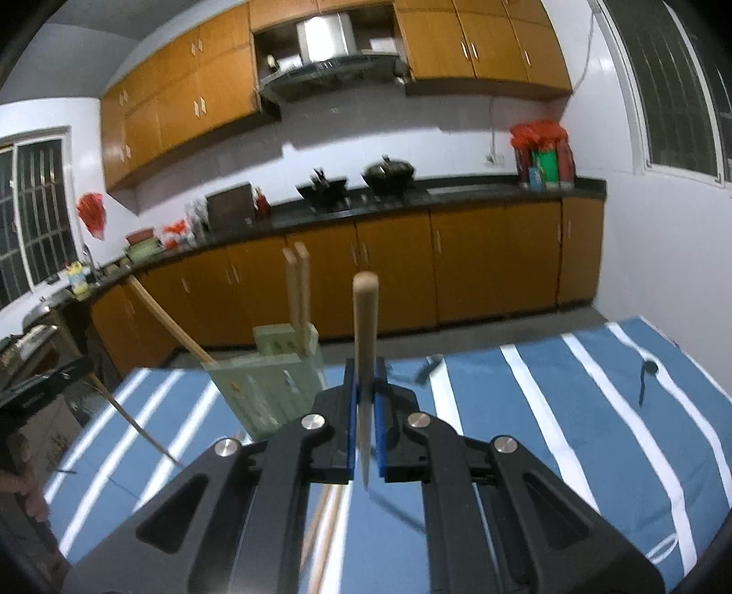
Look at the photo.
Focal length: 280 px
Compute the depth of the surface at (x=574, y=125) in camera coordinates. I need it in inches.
49.3

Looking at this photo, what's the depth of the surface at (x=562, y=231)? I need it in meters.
1.316

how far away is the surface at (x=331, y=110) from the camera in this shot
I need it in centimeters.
163.9

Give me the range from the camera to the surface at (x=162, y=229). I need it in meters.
1.998

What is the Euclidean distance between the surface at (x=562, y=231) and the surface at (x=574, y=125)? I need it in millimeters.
859

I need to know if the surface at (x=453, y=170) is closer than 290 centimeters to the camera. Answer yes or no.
Yes.

